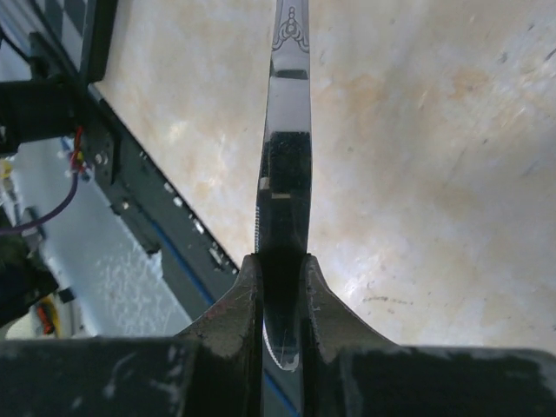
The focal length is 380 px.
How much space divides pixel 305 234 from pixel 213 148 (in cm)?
16.1

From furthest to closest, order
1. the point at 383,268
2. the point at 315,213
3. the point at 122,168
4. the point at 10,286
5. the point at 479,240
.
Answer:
the point at 10,286, the point at 122,168, the point at 315,213, the point at 383,268, the point at 479,240

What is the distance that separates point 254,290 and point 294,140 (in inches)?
2.22

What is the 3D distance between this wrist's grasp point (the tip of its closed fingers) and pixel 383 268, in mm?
75

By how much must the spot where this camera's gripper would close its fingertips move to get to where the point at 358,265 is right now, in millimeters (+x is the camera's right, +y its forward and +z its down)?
(42, 63, 11)

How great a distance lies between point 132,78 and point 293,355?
0.943ft

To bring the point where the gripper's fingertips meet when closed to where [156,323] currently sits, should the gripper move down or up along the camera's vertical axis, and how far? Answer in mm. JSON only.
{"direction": "down", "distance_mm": 120}

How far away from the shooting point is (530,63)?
12.6 cm

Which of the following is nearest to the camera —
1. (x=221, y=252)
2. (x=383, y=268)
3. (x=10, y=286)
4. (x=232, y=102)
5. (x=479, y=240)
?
(x=479, y=240)

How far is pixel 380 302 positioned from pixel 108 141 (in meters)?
0.312

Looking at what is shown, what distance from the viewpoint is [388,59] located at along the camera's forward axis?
0.530 feet

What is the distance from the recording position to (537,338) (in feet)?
0.502

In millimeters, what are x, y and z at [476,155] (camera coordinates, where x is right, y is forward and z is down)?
(81, 148, -21)

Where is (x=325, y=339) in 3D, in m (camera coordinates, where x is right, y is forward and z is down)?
(0.009, 0.071, 0.025)

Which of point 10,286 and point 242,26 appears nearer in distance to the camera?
point 242,26

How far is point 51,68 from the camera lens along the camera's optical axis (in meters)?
0.422

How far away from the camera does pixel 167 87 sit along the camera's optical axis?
11.55 inches

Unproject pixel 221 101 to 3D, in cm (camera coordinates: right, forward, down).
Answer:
(-3.7, 25.2, -7.1)

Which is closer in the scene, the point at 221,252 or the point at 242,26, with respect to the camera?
the point at 242,26

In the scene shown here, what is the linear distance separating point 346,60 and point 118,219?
0.360 m

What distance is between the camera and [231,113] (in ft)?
0.816

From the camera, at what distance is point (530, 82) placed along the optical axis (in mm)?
127

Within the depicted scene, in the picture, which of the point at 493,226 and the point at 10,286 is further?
the point at 10,286

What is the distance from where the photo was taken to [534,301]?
0.489 ft

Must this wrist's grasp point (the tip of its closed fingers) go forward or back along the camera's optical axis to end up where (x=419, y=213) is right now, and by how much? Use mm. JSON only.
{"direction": "forward", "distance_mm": 26}

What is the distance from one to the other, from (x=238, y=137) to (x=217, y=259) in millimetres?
117

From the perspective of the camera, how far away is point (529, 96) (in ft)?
0.423
